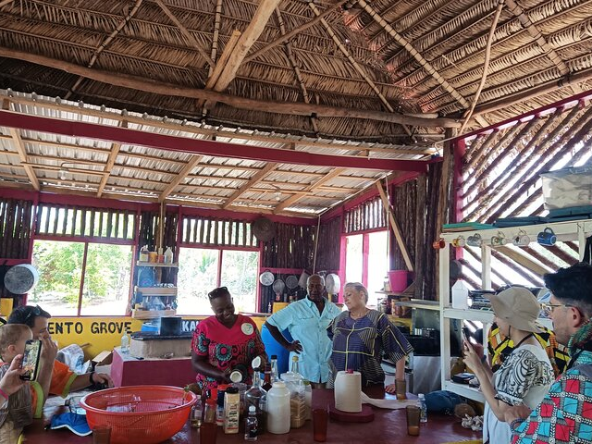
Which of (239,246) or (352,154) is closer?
(352,154)

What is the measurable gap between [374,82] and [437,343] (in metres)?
3.59

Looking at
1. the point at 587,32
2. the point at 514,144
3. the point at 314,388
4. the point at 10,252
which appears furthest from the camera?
the point at 10,252

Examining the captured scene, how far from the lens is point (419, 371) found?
4.65 meters

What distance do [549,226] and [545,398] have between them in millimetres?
1886

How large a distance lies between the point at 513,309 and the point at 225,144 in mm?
4859

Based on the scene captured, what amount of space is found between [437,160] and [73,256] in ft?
27.2

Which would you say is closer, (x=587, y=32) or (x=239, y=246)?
(x=587, y=32)

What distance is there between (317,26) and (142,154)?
12.7 feet

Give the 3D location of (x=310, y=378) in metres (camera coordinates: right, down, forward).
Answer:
(0.14, 1.59, 4.50)

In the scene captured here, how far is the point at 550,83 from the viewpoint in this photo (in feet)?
16.7

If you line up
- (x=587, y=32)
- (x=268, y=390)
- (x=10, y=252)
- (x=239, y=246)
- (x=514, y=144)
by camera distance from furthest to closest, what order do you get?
(x=239, y=246), (x=10, y=252), (x=514, y=144), (x=587, y=32), (x=268, y=390)

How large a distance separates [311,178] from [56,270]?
621 cm

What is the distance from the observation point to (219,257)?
1175 cm

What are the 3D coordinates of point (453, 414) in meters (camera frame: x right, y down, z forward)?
(1.05, 1.28, 2.98)

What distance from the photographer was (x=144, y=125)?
6.13 metres

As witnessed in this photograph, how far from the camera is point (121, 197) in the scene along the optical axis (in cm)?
1041

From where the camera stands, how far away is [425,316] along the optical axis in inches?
238

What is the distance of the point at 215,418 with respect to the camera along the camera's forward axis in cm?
244

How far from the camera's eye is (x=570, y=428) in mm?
1471

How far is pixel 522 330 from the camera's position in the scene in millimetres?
2332

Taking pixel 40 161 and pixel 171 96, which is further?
pixel 40 161

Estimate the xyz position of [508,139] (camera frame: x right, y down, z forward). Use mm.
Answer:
(2767, -1080, 5867)
